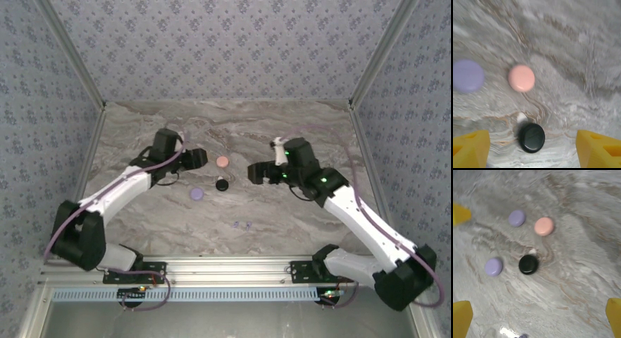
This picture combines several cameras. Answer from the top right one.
### How broad is the pink case at (521, 77)? Give it in cm. A rough figure will do. Tell me briefly.
Maybe 5 cm.

### Not the pixel distance, the real one: how far is the pink case at (521, 77) from the black case at (531, 137)? Give it in cm. A rough figure will do. Tell me briefly.
Best guess: 10 cm.

